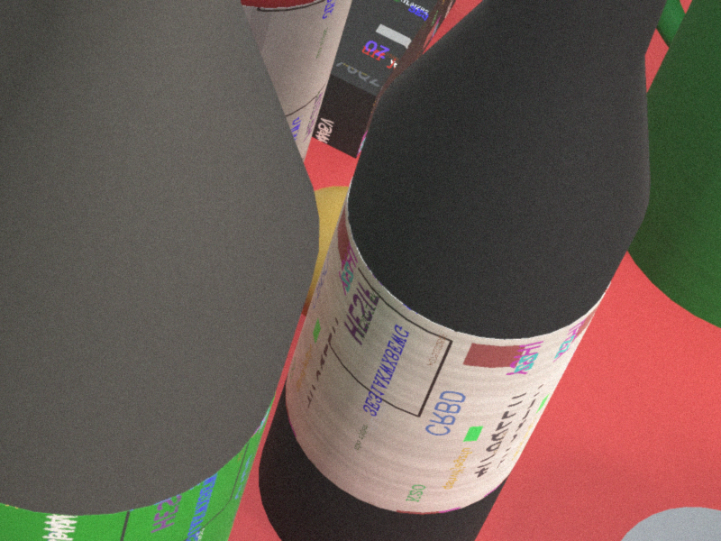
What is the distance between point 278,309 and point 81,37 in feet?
0.21

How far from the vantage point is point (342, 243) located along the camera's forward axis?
44.8 centimetres

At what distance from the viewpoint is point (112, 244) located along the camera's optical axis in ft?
1.01

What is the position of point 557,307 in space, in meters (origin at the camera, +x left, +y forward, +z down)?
(-0.040, 0.428, 0.007)

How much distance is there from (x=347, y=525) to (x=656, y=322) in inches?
5.27

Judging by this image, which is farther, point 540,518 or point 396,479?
point 540,518

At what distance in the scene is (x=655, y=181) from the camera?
583mm

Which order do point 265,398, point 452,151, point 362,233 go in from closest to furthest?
point 265,398, point 452,151, point 362,233

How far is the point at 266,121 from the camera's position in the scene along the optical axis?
318 mm

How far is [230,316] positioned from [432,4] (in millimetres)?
296

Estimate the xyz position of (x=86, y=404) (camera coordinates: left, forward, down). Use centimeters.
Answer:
(4.2, 32.2, 2.1)

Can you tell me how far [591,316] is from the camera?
44.9 centimetres

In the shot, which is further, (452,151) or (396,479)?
(396,479)

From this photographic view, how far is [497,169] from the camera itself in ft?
1.32

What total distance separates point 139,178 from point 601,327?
0.30 meters

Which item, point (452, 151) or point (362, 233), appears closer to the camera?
point (452, 151)

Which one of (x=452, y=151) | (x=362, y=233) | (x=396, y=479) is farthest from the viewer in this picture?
(x=396, y=479)

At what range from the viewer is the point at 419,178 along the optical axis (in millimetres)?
413

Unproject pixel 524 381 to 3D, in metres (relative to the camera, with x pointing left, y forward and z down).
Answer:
(-0.035, 0.452, 0.024)

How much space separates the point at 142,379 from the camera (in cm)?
32.1

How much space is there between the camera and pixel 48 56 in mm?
294

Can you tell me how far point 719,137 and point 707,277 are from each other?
0.05 metres
